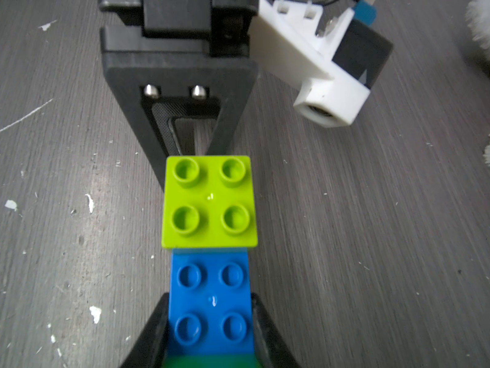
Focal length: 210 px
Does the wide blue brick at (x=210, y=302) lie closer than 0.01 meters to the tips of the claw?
Nope
